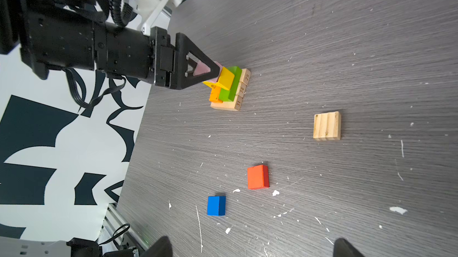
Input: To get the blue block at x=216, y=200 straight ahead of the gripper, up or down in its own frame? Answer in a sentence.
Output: The gripper should go down.
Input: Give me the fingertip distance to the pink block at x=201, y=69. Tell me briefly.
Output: approx 25.7 cm
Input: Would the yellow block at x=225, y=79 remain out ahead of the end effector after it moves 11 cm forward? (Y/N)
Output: Y
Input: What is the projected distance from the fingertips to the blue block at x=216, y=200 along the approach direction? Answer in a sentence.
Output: The blue block at x=216, y=200 is 17.8 cm ahead.
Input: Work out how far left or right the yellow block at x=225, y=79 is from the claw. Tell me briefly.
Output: 4.3 cm to the left or so.
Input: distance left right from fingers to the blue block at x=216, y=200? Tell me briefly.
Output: Something like 5.9 cm to the left.
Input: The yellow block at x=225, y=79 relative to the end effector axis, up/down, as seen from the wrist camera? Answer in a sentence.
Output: Jog 3.2 cm up.
